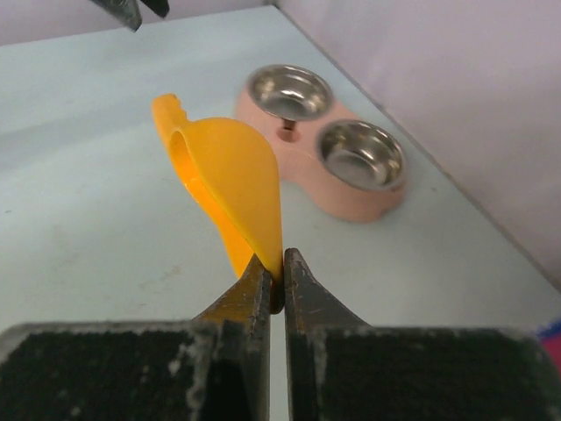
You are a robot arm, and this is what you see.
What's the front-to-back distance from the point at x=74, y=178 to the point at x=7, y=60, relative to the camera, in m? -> Estimated 0.106 m.
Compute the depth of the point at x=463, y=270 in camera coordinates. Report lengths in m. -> I'd say 0.505 m.
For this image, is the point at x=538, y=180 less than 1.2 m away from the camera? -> Yes.
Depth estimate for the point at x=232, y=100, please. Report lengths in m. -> Roughly 0.624 m from the viewpoint.
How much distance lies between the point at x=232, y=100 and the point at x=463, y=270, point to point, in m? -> Roughly 0.434 m.
